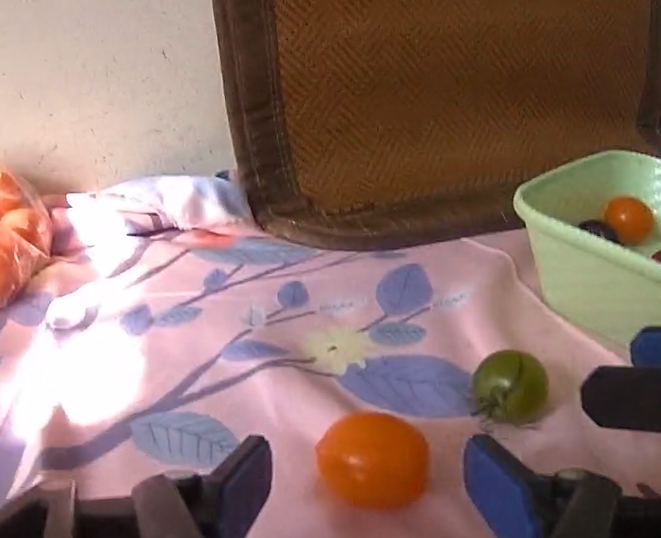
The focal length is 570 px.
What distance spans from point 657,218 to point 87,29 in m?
0.380

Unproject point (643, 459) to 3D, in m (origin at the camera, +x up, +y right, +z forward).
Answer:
(-0.068, 0.113, 0.176)

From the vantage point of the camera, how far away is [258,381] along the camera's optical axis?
0.699ft

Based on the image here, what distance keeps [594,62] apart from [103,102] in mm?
368

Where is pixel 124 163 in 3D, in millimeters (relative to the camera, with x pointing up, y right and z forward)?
(71, -136, 355)

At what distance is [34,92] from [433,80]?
26.5 centimetres

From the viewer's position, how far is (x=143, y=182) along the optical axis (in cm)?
34.5

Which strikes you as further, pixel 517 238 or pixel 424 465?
pixel 517 238

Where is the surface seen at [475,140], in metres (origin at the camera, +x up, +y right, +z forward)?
(0.096, 0.107, 0.408)

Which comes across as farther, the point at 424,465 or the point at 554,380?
the point at 554,380

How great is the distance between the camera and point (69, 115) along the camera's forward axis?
0.325 metres

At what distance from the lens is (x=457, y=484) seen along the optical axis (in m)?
0.171

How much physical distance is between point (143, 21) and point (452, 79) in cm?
21.2

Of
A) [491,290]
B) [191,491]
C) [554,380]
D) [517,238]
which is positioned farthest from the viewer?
[517,238]

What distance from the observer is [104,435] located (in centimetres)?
18.9

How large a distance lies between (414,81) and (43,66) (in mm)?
244

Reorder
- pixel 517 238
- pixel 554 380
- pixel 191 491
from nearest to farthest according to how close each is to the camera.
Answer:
1. pixel 191 491
2. pixel 554 380
3. pixel 517 238

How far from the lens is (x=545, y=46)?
0.386m

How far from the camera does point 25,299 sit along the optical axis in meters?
0.272

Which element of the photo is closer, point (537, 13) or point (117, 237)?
point (117, 237)

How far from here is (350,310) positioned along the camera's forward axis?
0.866ft

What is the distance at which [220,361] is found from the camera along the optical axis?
8.89 inches

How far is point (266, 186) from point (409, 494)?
25.3 cm
